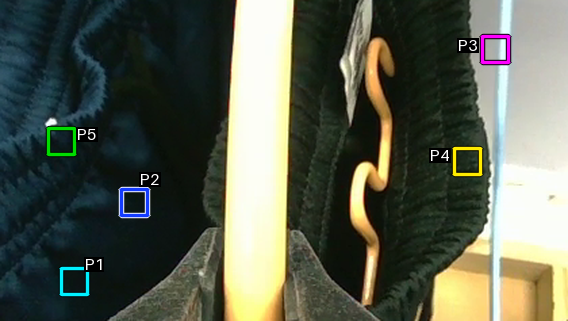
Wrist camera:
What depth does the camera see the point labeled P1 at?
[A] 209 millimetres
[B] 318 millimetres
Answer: [A] 209 millimetres
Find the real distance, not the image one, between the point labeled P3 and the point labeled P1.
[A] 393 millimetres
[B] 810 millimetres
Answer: [A] 393 millimetres
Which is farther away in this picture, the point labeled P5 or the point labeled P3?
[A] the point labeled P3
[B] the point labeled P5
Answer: [A] the point labeled P3
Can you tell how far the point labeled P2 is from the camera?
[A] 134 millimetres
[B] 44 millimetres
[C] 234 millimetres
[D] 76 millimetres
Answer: [C] 234 millimetres
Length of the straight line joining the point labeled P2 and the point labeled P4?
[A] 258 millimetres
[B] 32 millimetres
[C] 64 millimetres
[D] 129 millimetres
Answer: [D] 129 millimetres
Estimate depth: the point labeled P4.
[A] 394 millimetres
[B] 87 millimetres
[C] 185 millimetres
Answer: [C] 185 millimetres
